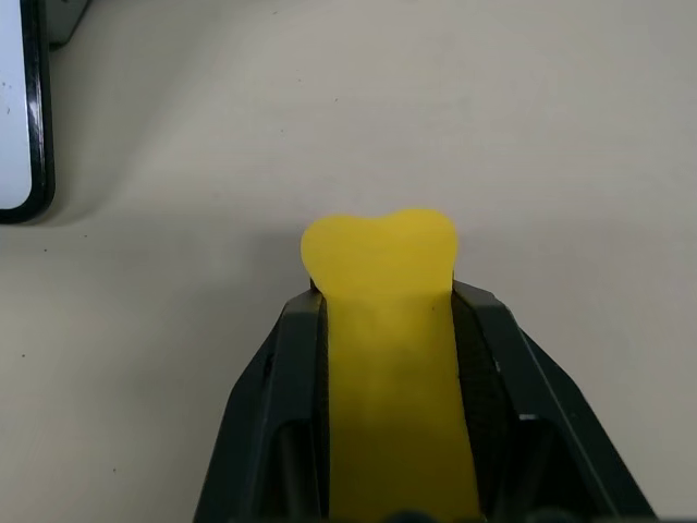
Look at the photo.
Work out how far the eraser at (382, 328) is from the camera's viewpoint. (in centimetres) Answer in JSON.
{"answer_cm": 8.7}
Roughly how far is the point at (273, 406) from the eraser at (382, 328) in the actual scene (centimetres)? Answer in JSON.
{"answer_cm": 3.2}
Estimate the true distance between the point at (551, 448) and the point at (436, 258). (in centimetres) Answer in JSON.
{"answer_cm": 4.5}
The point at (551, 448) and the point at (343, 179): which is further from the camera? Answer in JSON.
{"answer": "point at (343, 179)"}
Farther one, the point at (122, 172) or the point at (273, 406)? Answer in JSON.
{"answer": "point at (122, 172)"}
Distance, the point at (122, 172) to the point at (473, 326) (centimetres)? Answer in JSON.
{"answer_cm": 13.8}
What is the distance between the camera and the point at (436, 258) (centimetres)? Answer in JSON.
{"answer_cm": 9.6}
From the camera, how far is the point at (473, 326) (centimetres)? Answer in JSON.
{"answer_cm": 7.7}
